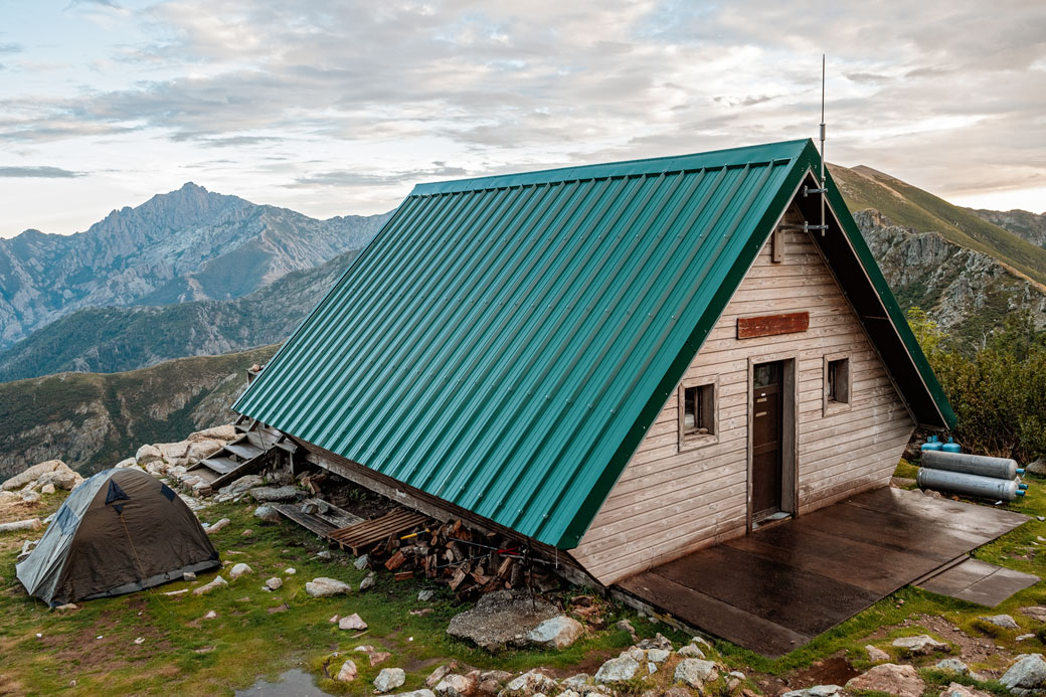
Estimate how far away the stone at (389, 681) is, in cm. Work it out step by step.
Edges: (373, 680), (405, 680)
True span ≈ 32.0 cm
Span in the image = 405 - 373 = 32 px
Focal length ≈ 720 px
Depth = focal length * true span / span in the image = 720 * 32.0 / 32 = 720.0 cm
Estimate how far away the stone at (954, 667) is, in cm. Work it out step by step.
Edges: (937, 663), (969, 671)
True span ≈ 30.3 cm
Span in the image = sqrt((969 - 937)^2 + (671 - 663)^2) = 33 px
Depth = focal length * true span / span in the image = 720 * 30.3 / 33 = 661.1 cm
